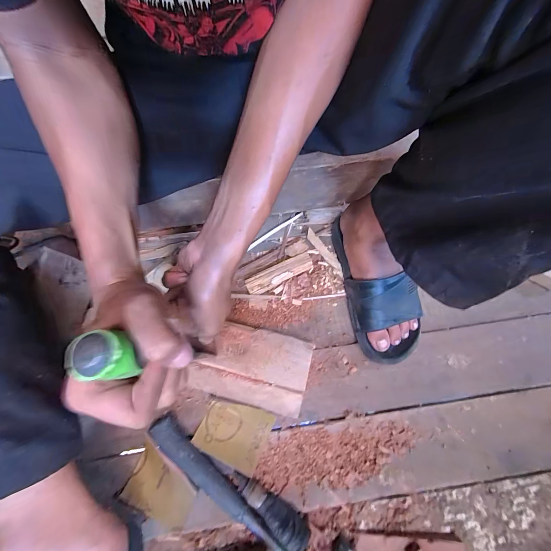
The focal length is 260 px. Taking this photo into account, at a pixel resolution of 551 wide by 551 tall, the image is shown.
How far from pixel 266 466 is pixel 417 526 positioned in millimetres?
217

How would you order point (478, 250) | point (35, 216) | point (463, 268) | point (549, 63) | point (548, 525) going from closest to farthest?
point (549, 63), point (478, 250), point (463, 268), point (35, 216), point (548, 525)

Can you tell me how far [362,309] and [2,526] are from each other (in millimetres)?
486

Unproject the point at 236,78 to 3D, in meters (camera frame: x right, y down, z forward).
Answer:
(-0.044, -0.224, 0.297)

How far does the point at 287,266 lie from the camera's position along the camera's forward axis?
47.9 centimetres

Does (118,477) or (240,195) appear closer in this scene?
(240,195)

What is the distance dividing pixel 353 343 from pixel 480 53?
389 mm

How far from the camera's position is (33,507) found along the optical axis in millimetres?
281

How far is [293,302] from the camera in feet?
1.551

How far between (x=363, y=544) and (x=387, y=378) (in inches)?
8.54

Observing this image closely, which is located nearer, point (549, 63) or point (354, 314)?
point (549, 63)

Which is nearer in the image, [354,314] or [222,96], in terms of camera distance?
[222,96]

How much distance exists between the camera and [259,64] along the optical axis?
235 millimetres

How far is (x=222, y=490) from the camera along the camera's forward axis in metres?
0.371

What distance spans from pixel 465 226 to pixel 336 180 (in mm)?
276

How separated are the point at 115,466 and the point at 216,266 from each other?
36.1 cm

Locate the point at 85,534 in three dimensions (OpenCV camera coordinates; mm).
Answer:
(-209, 286, 296)

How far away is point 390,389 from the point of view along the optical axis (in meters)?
0.419

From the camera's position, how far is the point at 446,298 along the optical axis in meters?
0.281

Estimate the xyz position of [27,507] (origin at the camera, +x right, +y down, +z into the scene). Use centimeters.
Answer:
(-25.8, 24.1, 27.9)

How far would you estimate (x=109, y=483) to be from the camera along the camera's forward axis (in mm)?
384

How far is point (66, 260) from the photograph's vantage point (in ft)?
1.351

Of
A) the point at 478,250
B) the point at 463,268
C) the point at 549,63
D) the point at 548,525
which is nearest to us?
the point at 549,63
